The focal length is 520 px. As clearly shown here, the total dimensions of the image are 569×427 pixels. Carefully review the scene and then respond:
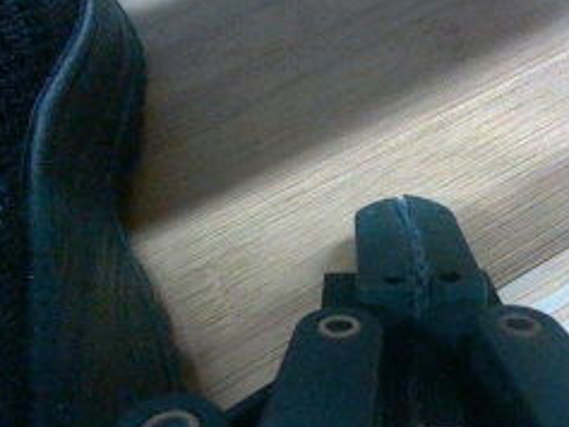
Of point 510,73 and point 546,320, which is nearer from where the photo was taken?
point 546,320

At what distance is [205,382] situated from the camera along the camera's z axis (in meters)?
0.102

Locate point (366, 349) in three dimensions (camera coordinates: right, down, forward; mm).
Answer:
(11, 17, 66)

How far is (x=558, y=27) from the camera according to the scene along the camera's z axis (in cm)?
14.3

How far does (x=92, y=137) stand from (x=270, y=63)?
58mm

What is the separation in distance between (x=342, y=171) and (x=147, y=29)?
0.318 feet

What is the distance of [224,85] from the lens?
0.162 metres

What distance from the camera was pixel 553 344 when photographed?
64 mm

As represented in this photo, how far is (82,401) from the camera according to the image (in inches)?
2.93

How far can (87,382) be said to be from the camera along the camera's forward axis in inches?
3.03

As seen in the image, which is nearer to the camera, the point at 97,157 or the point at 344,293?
the point at 344,293

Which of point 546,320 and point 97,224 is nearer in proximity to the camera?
point 546,320

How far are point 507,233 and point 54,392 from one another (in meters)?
0.092

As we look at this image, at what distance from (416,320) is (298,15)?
0.128m

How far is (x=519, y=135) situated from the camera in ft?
0.413

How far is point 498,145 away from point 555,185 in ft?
0.059

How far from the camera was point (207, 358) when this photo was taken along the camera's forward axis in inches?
4.47

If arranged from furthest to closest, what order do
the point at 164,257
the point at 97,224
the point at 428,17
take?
the point at 428,17
the point at 164,257
the point at 97,224

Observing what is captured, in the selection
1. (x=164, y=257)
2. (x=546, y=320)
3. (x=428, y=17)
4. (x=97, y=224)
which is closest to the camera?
(x=546, y=320)

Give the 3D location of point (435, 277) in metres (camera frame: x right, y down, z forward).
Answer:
(0.022, 0.009, 0.075)

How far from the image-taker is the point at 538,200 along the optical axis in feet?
0.377

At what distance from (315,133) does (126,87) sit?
6.0cm

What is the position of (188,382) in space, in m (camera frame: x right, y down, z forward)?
(-0.019, 0.033, 0.105)
